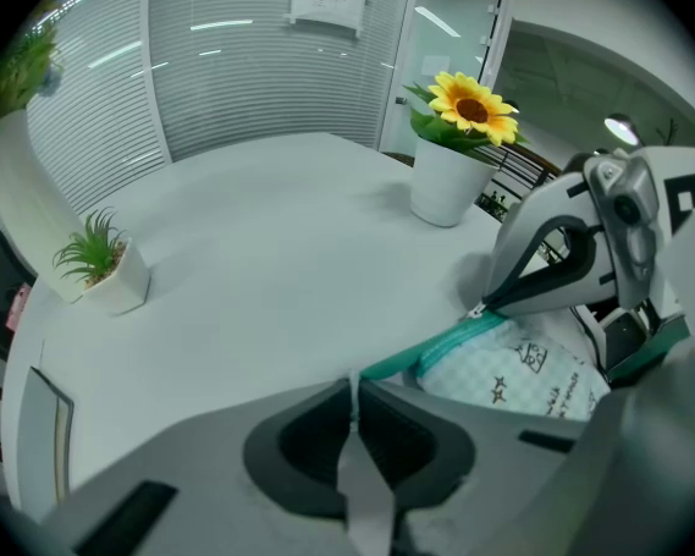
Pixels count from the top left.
[INFO] measured distance the teal zipper @ [436, 347] to the spot at pixel [436, 297] (cm): 6.5
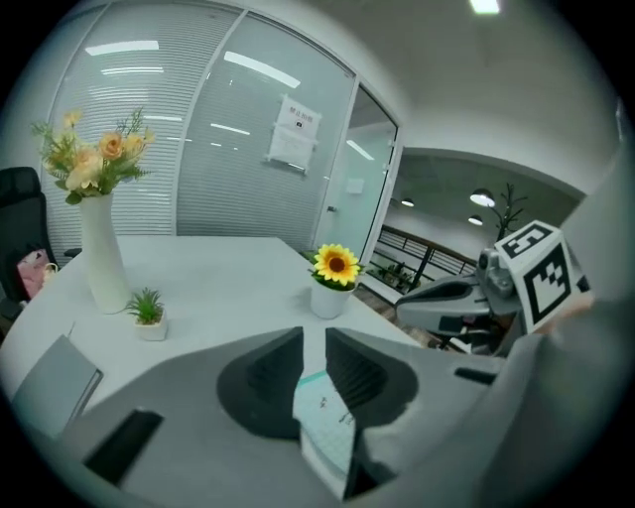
[INFO] measured distance the spot at pixel [305, 328] to the spot at pixel [247, 183] (cm): 93.5
